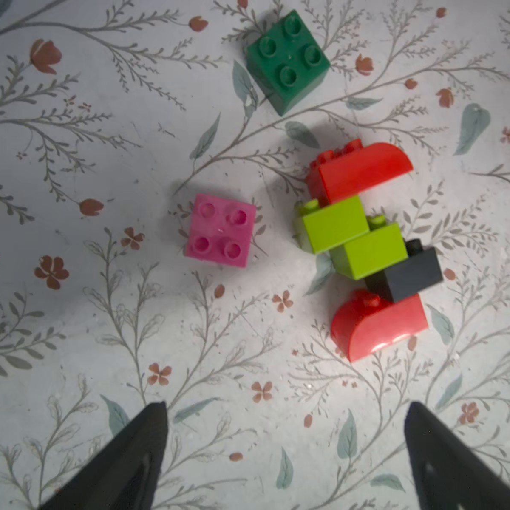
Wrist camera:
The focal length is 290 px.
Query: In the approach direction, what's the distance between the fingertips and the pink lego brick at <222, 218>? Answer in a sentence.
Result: Along where the gripper points, the separation between its tips and the pink lego brick at <222, 218> is 3.0 inches.
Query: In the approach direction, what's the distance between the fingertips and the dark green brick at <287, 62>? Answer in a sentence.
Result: Along where the gripper points, the separation between its tips and the dark green brick at <287, 62> is 4.3 inches.
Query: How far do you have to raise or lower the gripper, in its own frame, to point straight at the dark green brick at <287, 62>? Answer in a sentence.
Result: The end-effector-frame vertical offset from the gripper line to the dark green brick at <287, 62> comes out to 4.1 inches up.
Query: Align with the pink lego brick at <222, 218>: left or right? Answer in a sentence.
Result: To bring the tool in line with the pink lego brick at <222, 218>, nudge it left.
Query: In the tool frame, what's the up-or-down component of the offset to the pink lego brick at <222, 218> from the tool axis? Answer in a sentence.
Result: Aligning the fingers with the pink lego brick at <222, 218>, as seen in the wrist camera, takes a vertical move of 1.4 inches up.
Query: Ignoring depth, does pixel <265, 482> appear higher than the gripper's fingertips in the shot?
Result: No.
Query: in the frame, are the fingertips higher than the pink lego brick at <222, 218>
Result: No.
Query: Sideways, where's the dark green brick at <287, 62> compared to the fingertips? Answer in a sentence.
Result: The lateral move that lines the hand up with the dark green brick at <287, 62> is 0.1 inches right.
